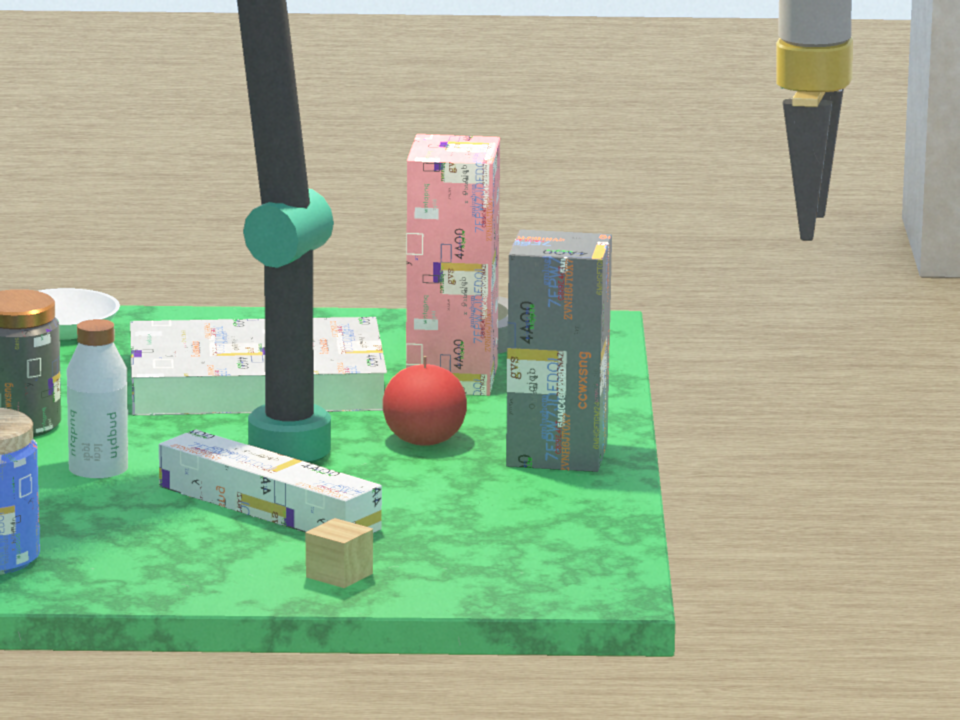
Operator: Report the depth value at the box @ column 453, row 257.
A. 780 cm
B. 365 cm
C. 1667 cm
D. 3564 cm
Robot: B. 365 cm
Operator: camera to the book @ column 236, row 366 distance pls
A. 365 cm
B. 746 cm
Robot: A. 365 cm
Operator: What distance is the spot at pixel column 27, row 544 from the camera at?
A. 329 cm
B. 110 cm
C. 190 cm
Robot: A. 329 cm
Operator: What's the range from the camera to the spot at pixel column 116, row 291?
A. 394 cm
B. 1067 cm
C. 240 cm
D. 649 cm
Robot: D. 649 cm
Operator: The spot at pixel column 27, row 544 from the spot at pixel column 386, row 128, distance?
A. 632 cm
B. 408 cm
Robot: B. 408 cm
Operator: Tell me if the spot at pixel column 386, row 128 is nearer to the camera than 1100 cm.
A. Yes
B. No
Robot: A. Yes
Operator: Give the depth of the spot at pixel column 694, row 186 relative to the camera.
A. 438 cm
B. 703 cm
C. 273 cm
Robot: B. 703 cm
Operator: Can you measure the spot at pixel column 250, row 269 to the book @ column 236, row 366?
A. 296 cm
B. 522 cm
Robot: A. 296 cm
